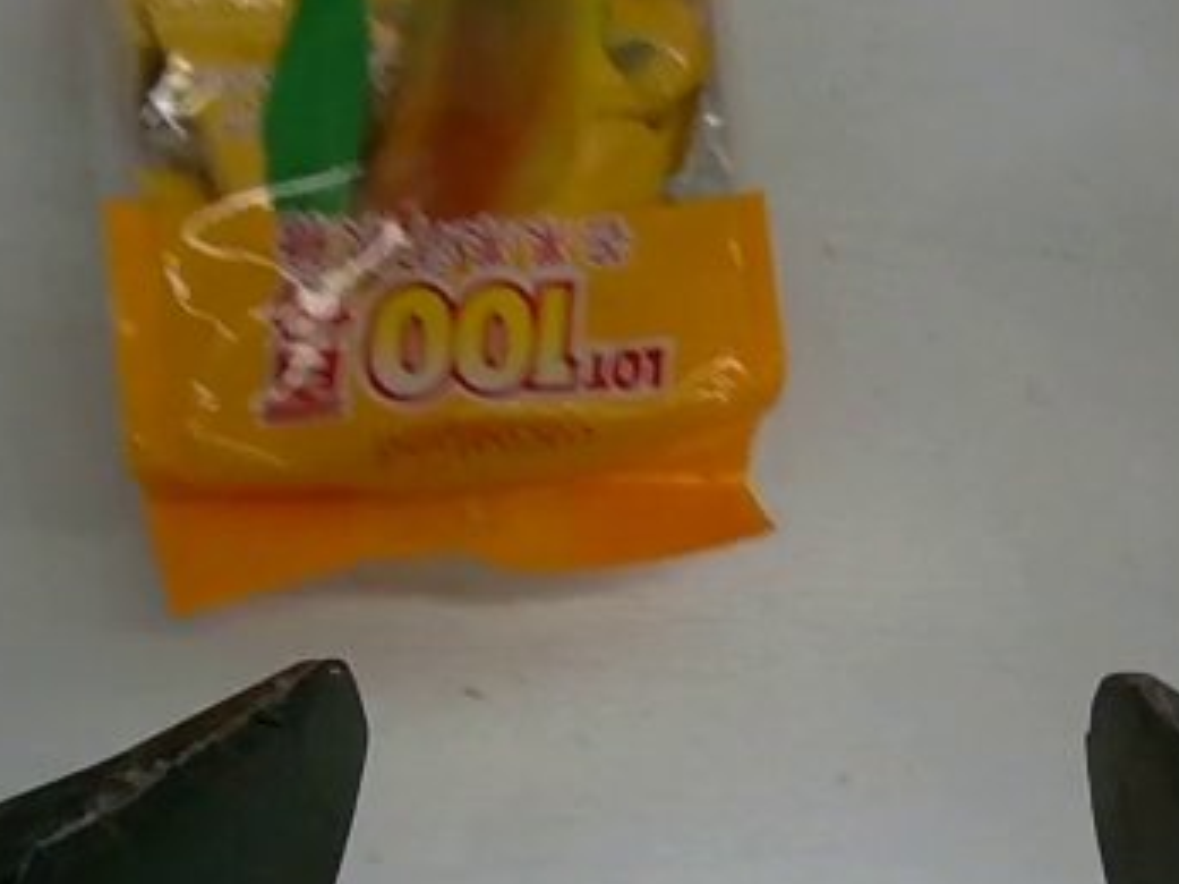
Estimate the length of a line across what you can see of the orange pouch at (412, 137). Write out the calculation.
Physical size ≈ 12.3 cm
Edge pixels: (115, 168), (720, 106)
Apparent size = sqrt((720 - 115)^2 + (168 - 106)^2) = 608 px
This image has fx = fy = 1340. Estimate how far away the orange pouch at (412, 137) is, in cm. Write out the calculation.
Distance = focal length * physical size / apparent size = 1340 * 12.3 / 608 = 27.1 cm
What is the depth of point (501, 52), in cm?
27.3
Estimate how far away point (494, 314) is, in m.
0.27
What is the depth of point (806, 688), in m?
0.34
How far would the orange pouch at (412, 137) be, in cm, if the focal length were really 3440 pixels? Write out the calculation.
Distance = focal length * physical size / apparent size = 3440 * 12.3 / 608 = 69.6 cm
